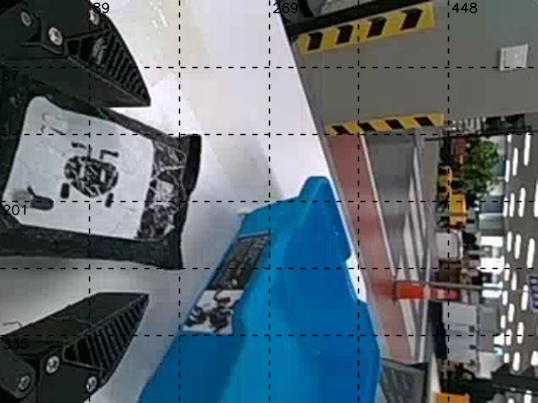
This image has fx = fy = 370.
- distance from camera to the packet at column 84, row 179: 0.170 metres
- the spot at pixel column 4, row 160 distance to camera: 0.144 metres
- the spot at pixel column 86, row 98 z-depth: 0.174 metres
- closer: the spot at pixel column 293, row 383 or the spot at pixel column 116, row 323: The spot at pixel column 116, row 323
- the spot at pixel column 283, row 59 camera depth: 0.432 metres
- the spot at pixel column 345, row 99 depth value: 2.372 metres
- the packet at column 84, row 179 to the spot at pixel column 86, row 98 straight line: 0.039 metres
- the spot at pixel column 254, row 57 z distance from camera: 0.373 metres
